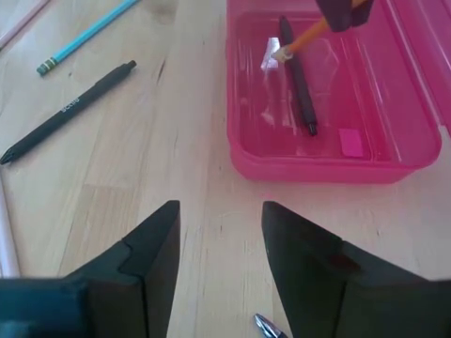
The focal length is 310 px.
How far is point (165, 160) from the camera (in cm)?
23.8
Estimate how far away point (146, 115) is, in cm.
26.0
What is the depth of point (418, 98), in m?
0.23
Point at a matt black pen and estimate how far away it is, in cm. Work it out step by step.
Location: (66, 112)
Edge pixels: (0, 164), (135, 61)
Span in pixels = √((135 - 0)² + (164 - 61)²) = 170 px
Physical span ≈ 14.3 cm
Depth = focal length × physical span / span in pixels = 310 × 14.3 / 170 = 26.1 cm
